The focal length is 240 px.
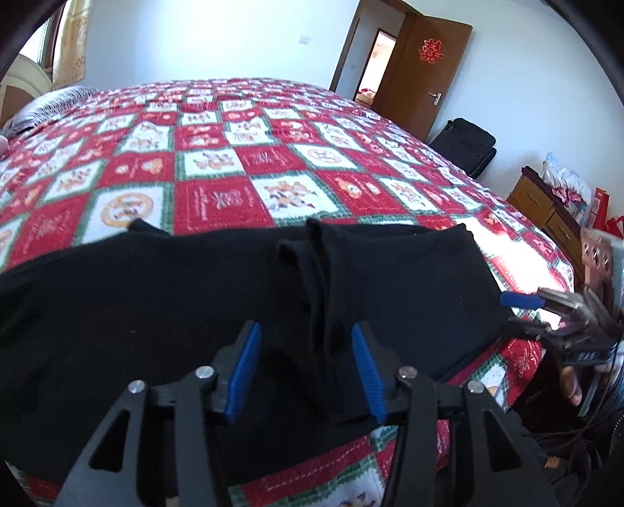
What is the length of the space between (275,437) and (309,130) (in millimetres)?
486

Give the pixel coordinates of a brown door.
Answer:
[421, 70]

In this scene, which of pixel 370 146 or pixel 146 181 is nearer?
pixel 146 181

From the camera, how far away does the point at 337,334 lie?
127mm

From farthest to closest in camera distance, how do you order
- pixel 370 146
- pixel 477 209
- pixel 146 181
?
pixel 370 146
pixel 477 209
pixel 146 181

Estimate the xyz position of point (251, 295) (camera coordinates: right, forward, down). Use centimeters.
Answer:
(-3.2, 13.8, 1.8)

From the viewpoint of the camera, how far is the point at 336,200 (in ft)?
0.828

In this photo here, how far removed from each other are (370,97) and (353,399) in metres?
4.970

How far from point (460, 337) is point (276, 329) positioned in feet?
0.499

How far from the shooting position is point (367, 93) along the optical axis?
364.5cm

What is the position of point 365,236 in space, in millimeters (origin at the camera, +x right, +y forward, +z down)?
(49, 189, -24)

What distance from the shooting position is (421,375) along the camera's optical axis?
0.071 m

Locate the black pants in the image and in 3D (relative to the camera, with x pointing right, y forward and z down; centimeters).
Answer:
[117,312], at (-10.7, 10.4, 2.7)

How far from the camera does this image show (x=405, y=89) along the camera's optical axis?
2010 millimetres

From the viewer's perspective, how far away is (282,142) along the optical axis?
0.347 metres

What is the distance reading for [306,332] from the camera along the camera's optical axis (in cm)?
13.5

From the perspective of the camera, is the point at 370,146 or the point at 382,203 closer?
the point at 382,203

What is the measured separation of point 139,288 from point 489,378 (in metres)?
0.301

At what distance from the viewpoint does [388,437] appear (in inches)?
4.86
